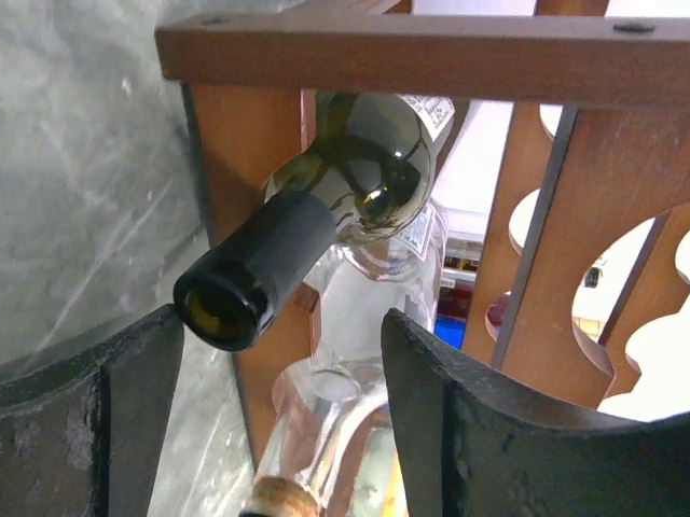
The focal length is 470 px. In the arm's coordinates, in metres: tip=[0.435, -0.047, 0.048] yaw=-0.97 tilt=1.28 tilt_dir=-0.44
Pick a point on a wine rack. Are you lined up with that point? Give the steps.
Wine rack: at (643, 158)
Going straight down, the gripper lands at: (166, 295)
Error right in the picture: about 0.015 m
Error up in the picture: about 0.054 m
Picture right, in the arm's axes = (cos(yaw), sin(yaw)) = (cos(-0.97), sin(-0.97)) = (0.565, -0.825)
Picture up, in the arm's axes = (-sin(yaw), cos(yaw)) = (0.825, 0.565)
Move = error right * picture right + error up * picture up = 0.015 * (0.565, -0.825) + 0.054 * (0.825, 0.565) = (0.053, 0.018) m
New position = tip + move = (0.435, -0.047) + (0.053, 0.018) = (0.488, -0.029) m
Length of the move = sqrt(0.053^2 + 0.018^2) = 0.056 m
Lined up (within 0.02 m)? 0.056 >= 0.02, so no
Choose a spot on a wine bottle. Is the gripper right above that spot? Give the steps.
Wine bottle: at (354, 185)
Going straight down, the gripper lands at: (166, 295)
Error right in the picture: about 0.050 m
Error up in the picture: about 0.032 m
Picture right, in the arm's axes = (cos(yaw), sin(yaw)) = (cos(-0.97), sin(-0.97)) = (0.565, -0.825)
Picture up, in the arm's axes = (-sin(yaw), cos(yaw)) = (0.825, 0.565)
Move = error right * picture right + error up * picture up = 0.050 * (0.565, -0.825) + 0.032 * (0.825, 0.565) = (0.055, -0.023) m
New position = tip + move = (0.435, -0.047) + (0.055, -0.023) = (0.490, -0.070) m
Length of the move = sqrt(0.055^2 + (-0.023)^2) = 0.060 m
Lined up (within 0.02 m)? 0.060 >= 0.02, so no
